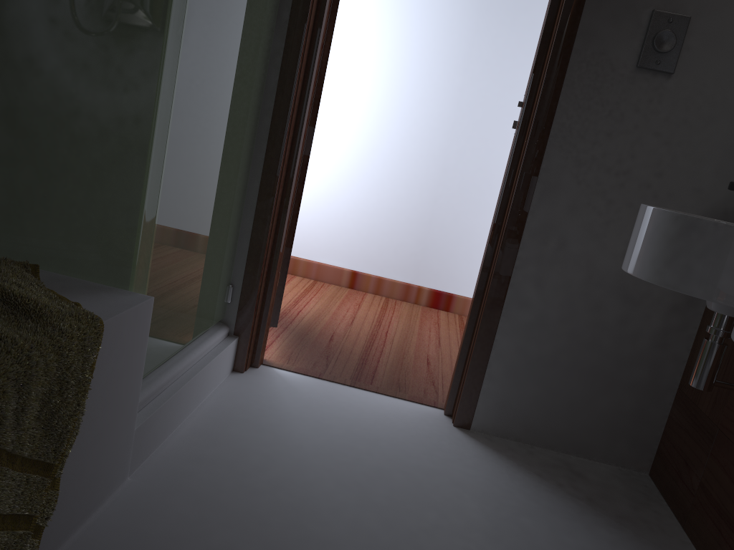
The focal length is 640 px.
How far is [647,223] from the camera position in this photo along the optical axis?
148cm

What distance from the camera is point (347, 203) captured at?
12.0 feet

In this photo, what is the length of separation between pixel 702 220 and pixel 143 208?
47.1 inches

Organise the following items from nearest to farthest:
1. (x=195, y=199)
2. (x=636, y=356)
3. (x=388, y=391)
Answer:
(x=195, y=199) < (x=636, y=356) < (x=388, y=391)

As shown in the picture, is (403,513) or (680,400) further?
(680,400)

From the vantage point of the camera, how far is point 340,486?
5.42ft

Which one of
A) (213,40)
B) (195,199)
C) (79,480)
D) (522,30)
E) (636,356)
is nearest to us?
(79,480)

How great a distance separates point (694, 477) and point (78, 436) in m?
1.63

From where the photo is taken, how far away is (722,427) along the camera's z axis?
1.73 meters

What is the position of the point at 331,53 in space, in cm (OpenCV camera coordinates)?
(-20, -123, 352)

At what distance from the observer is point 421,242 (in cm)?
366

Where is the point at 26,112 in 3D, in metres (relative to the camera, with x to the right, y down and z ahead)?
(-0.73, -0.35, 1.36)

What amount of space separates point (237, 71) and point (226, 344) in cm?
88

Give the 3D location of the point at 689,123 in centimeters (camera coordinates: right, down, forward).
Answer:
(96, -45, 190)

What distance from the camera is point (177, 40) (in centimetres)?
130

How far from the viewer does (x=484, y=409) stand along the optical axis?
2146mm

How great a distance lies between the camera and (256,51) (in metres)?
1.87

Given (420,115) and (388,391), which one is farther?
(420,115)

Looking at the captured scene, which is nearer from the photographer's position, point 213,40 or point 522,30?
point 213,40

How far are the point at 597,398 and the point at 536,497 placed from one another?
452 millimetres

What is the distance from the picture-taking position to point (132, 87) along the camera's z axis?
132 centimetres

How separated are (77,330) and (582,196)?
151 cm

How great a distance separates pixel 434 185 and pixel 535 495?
82.9 inches
